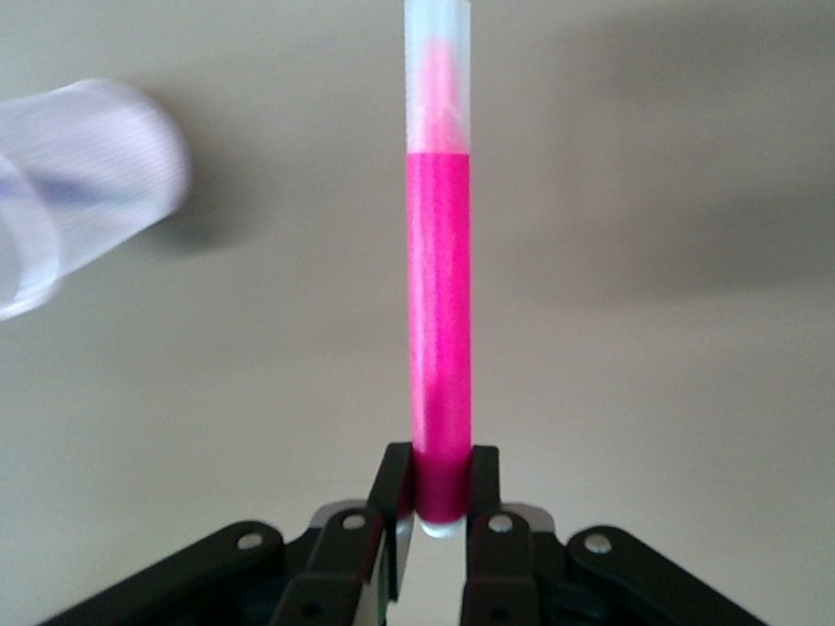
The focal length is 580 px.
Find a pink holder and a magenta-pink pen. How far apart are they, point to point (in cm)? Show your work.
Pink holder: pixel (75, 191), depth ≈ 24.2 cm
Magenta-pink pen: pixel (439, 282), depth ≈ 14.6 cm
Difference across the image ≈ 16.5 cm
Depth difference = 24.2 - 14.6 = 9.6 cm
Total distance = sqrt(difference across the image^2 + depth difference^2) = sqrt(16.5^2 + 9.6^2) = 19.1 cm
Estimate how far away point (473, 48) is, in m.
0.256
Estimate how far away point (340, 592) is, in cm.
9.1
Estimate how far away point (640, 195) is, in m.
0.275
